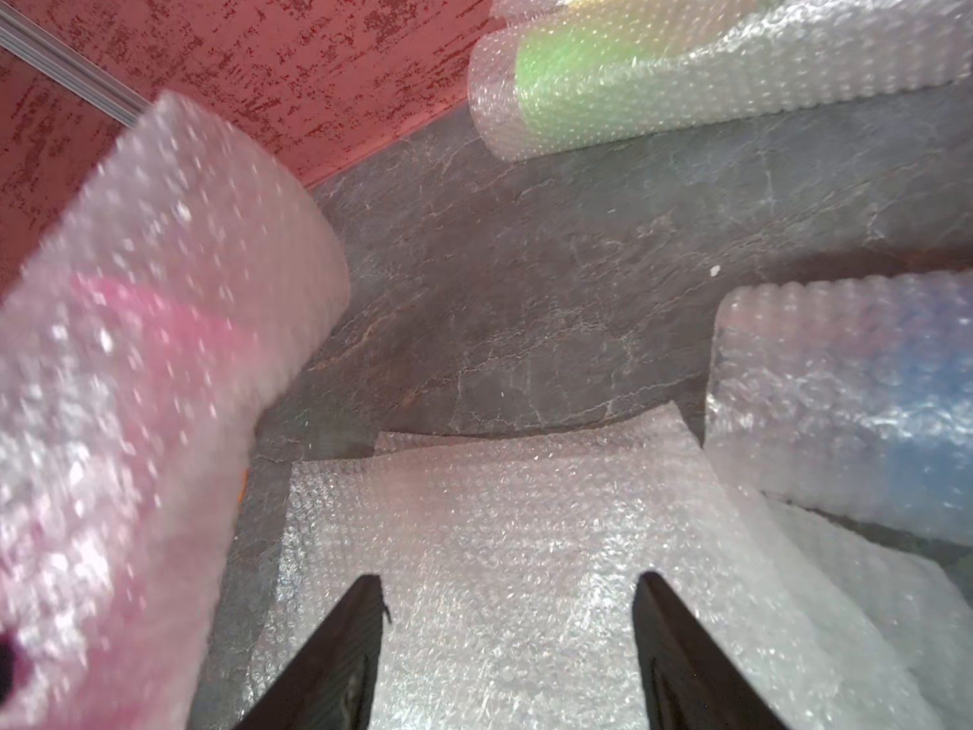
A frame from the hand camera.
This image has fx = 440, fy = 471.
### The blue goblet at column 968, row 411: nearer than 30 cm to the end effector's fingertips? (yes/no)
Yes

